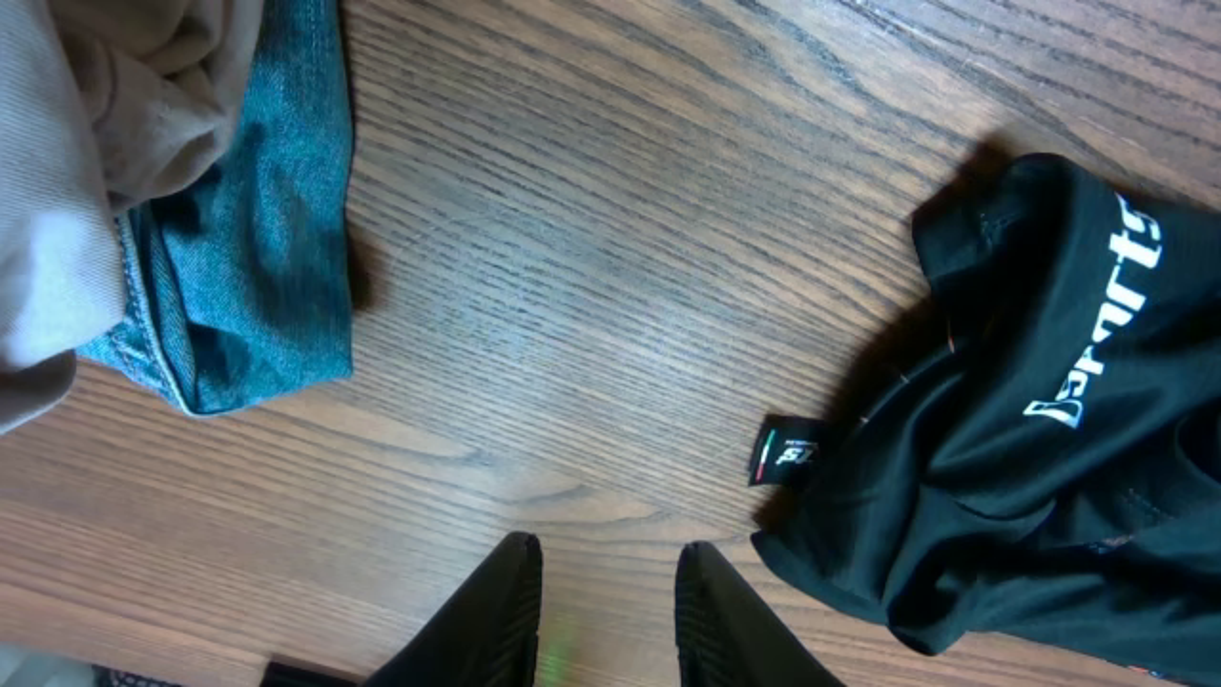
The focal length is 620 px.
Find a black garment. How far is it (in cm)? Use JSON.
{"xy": [1012, 512], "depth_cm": 16.2}
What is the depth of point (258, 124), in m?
0.13
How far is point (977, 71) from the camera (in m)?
0.13
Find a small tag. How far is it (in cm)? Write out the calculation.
Pixel: (786, 455)
Endpoints: (755, 446), (815, 459)
Span in pixels = sqrt((815 - 755)^2 + (459 - 446)^2) = 61 px
Actual span ≈ 2.0 cm
Distance = focal length * actual span / span in pixels = 620 * 2.0 / 61 = 20.3 cm
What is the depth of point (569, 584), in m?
0.26
